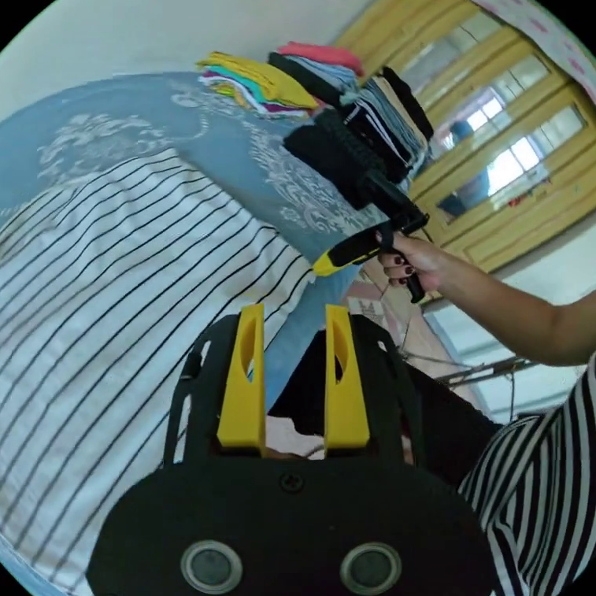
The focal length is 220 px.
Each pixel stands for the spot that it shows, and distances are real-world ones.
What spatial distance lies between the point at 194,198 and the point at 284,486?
38.1cm

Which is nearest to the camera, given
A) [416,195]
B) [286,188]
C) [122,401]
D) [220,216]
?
[122,401]

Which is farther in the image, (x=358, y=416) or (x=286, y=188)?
(x=286, y=188)

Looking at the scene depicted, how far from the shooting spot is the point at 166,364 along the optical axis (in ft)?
0.656

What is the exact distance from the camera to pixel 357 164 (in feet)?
2.622

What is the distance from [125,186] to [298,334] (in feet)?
1.193

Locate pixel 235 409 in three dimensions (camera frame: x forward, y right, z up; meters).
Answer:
(0.067, -0.021, -0.038)

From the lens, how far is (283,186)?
498 millimetres

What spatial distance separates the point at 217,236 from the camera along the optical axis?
11.91 inches

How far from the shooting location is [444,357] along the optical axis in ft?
5.726

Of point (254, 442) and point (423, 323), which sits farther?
point (423, 323)

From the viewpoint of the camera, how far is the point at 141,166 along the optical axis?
0.951 ft

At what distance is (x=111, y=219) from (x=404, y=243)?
0.402 metres

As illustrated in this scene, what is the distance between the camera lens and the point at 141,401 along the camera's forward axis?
17.0cm

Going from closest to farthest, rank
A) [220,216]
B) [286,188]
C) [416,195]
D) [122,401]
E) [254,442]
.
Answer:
[254,442], [122,401], [220,216], [286,188], [416,195]

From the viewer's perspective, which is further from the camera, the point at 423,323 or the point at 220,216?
the point at 423,323

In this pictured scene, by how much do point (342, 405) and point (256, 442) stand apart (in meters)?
0.031

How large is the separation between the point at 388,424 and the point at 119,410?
23.3 centimetres

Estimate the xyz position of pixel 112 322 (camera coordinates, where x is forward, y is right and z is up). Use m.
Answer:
(0.187, -0.201, -0.023)

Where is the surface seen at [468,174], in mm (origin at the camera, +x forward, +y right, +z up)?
(1154, 1212, 899)

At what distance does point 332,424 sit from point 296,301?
0.265 m

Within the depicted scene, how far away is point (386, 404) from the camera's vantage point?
69 millimetres

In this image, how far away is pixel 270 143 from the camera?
0.579 meters
